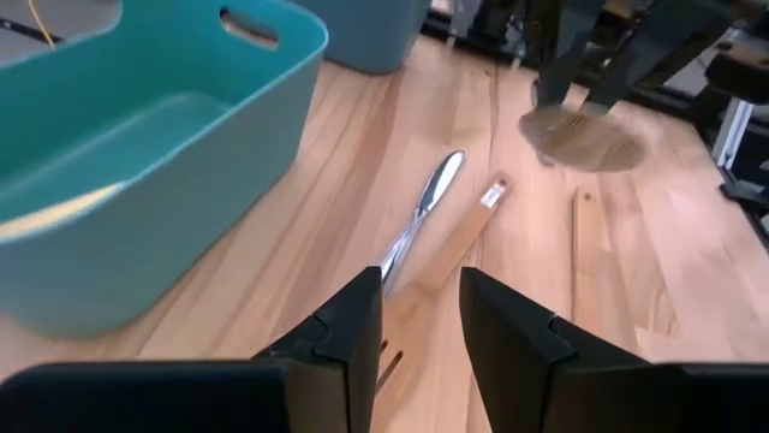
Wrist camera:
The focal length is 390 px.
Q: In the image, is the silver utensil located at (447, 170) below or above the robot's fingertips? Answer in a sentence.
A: In the image, the silver utensil located at (447, 170) is above the robot's fingertips.
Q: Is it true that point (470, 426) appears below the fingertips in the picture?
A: Yes.
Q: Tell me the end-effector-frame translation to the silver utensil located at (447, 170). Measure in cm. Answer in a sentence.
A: Measured from the fingertips in the end effector's frame, the silver utensil located at (447, 170) lies 5.0 cm right, 3.3 cm down and 29.7 cm forward.
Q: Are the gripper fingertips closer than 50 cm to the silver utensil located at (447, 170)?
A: Yes.
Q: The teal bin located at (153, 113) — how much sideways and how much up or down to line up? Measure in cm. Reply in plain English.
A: 23.0 cm left and 2.6 cm up to line up with the teal bin located at (153, 113).
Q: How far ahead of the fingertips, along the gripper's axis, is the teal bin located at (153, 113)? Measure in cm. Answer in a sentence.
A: The teal bin located at (153, 113) is 27.5 cm ahead.
